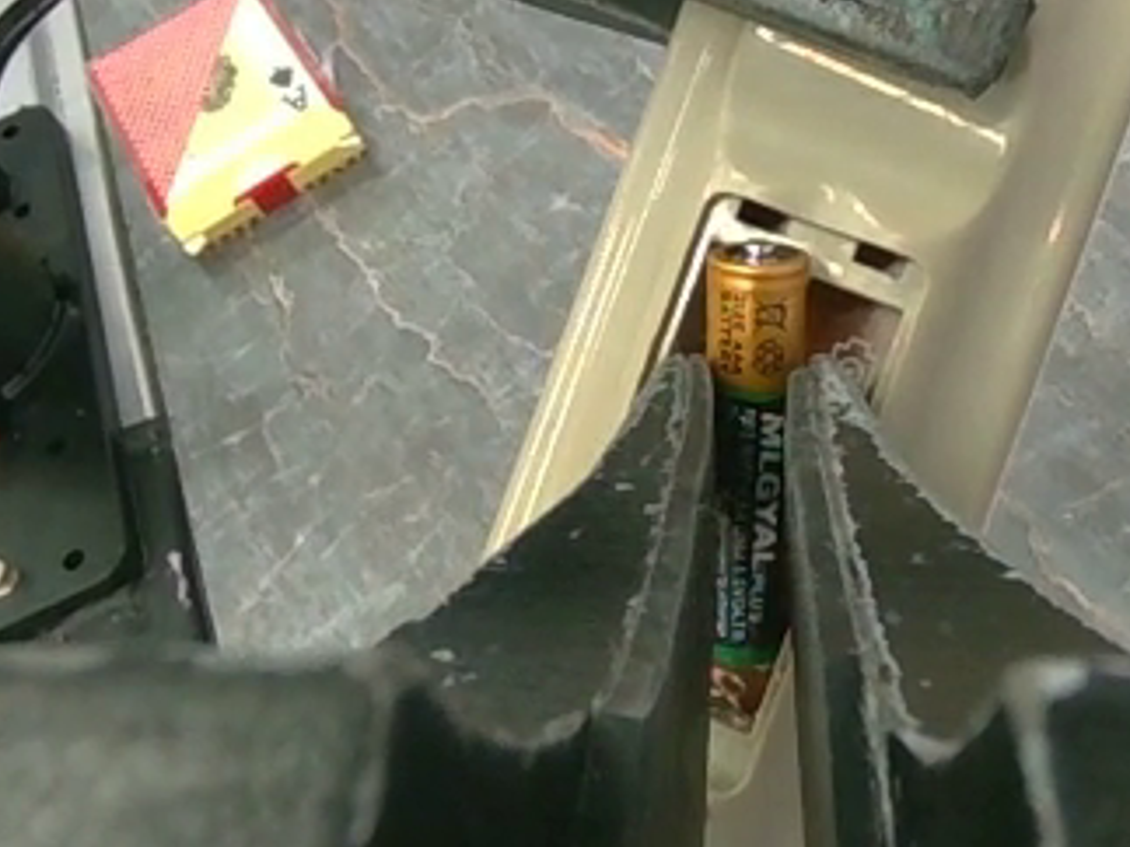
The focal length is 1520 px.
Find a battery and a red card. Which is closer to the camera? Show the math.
Battery: pixel (753, 369), depth ≈ 14.3 cm
Red card: pixel (218, 106), depth ≈ 49.3 cm
Compare the depths: 14.3 < 49.3
Closer: battery
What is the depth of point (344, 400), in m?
0.438
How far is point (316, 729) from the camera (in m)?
0.037
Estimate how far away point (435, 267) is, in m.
0.462
